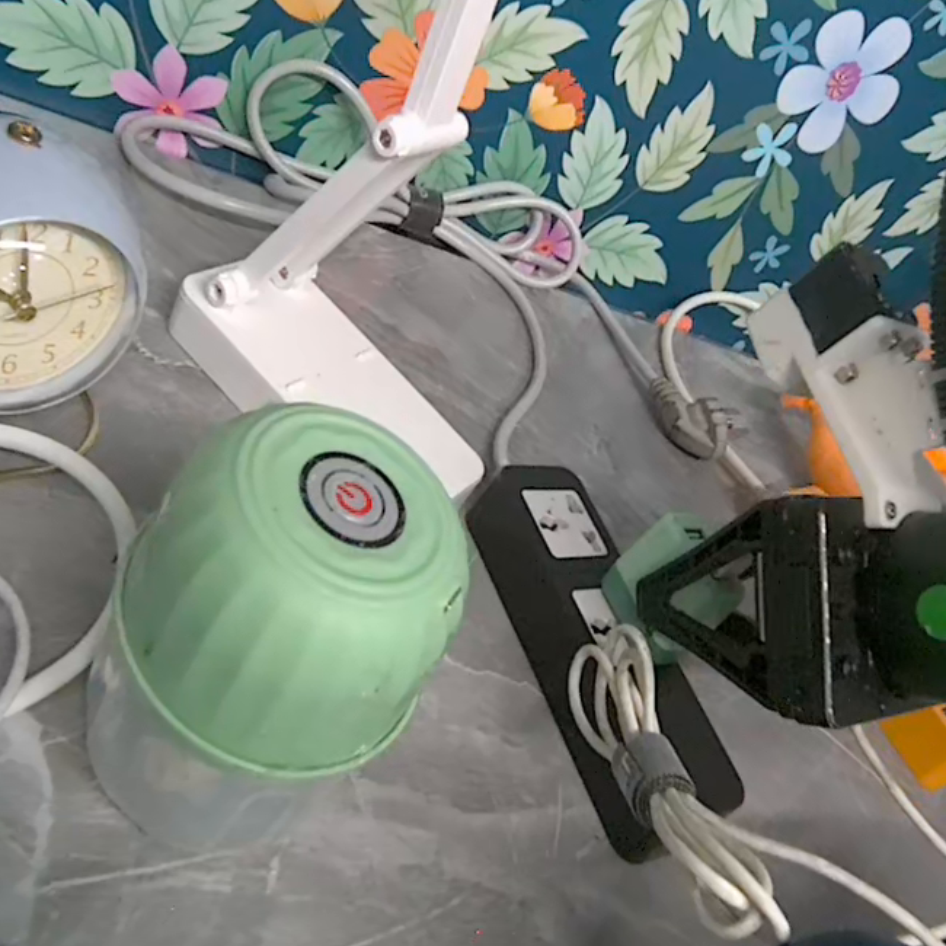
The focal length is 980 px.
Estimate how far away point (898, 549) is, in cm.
31.1
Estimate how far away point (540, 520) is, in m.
0.42
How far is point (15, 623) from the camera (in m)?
0.30
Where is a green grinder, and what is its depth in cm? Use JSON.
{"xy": [288, 597], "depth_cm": 22.9}
